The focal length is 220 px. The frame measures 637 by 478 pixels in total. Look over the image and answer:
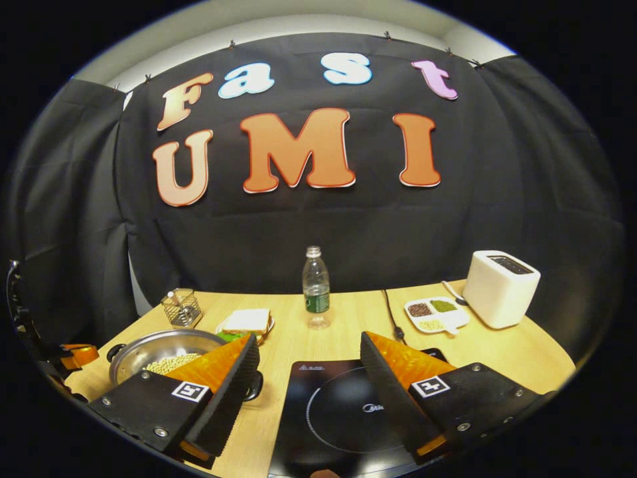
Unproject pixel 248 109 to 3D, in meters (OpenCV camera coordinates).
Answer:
(-0.244, -0.541, 0.605)

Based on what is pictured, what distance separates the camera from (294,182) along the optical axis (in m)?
0.67

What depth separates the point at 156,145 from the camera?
63.3 cm

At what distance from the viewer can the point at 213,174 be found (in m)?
0.67

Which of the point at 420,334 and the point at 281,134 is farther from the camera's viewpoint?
the point at 281,134

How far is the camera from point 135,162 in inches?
25.68

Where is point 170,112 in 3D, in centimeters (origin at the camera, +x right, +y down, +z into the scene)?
(-64.0, -65.0, 59.5)

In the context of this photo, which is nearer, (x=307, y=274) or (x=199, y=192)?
(x=307, y=274)

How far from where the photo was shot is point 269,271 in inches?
29.29

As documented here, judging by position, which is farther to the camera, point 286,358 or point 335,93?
point 335,93

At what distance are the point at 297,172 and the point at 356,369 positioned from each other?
632 millimetres

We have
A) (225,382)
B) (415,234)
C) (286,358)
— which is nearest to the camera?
(225,382)

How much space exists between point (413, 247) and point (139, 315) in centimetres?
135.7

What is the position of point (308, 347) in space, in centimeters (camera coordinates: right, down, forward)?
(-1.8, 27.8, 42.1)

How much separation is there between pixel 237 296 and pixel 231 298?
0.088 ft

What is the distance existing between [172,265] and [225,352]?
37.85 inches

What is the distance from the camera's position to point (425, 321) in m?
0.45

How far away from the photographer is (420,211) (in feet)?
2.23

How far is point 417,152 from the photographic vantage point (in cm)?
63.1

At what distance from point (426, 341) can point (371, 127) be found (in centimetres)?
73.1

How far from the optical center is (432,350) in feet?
1.13

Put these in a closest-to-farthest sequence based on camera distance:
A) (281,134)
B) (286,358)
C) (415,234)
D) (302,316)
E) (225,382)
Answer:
(225,382)
(286,358)
(302,316)
(281,134)
(415,234)

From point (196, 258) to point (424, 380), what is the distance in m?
0.87
